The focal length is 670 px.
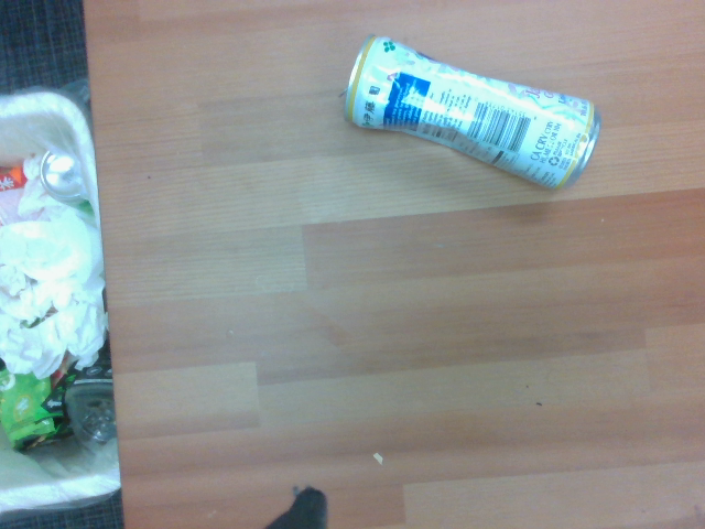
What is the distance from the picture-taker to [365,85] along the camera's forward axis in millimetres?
390

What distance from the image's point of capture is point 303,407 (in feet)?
1.43

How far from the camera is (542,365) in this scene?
434 mm

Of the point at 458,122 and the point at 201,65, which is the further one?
the point at 201,65

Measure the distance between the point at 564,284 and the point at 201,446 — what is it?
258 mm

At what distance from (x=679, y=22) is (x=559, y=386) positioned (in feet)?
0.82

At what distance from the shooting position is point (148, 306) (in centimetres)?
44.0

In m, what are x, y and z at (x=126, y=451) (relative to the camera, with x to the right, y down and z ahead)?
(-0.148, 0.126, 0.437)

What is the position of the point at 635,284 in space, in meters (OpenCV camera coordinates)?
(0.181, 0.018, 0.435)

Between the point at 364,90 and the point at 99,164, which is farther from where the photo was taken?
the point at 99,164

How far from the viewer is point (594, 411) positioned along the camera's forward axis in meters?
0.43

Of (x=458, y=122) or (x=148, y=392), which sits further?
(x=148, y=392)

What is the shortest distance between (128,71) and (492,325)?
11.53 inches

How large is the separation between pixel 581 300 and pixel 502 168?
101 mm

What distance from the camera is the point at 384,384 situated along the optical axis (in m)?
0.43

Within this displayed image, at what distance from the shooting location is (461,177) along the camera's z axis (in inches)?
17.33

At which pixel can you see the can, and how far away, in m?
[475,109], 0.383 m

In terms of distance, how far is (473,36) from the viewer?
1.451 ft
